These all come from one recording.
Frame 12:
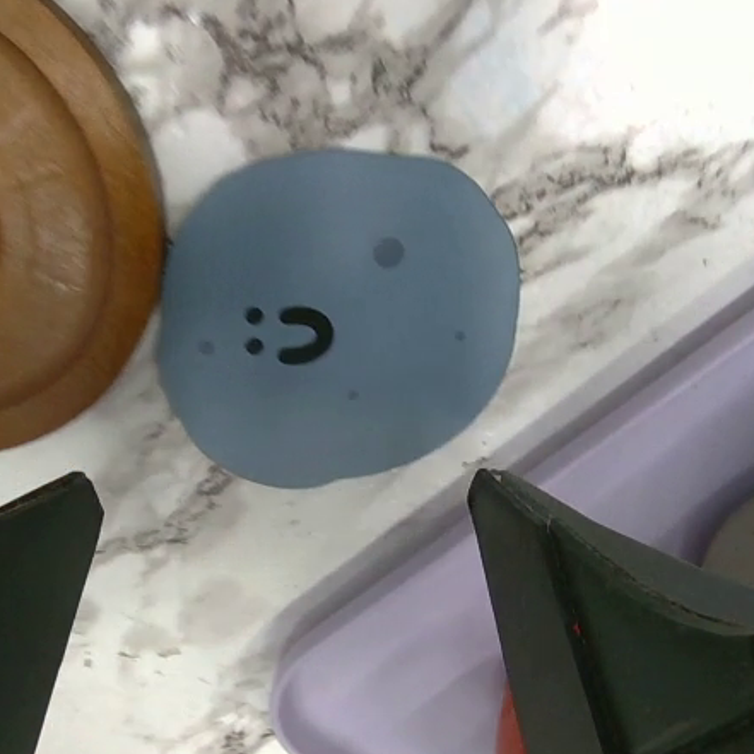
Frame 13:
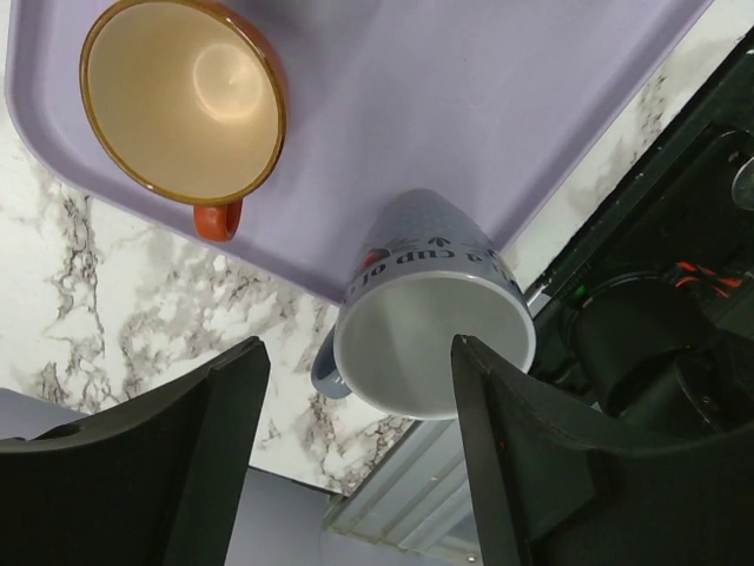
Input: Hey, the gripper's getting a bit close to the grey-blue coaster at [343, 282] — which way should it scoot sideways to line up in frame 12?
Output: Right
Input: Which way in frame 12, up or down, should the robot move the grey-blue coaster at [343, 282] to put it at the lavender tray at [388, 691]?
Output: Down
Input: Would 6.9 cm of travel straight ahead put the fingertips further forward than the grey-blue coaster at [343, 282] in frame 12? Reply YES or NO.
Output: YES
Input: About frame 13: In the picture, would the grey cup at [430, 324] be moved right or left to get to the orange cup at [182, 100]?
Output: Left
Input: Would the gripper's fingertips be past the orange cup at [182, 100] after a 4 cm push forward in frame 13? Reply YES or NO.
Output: NO
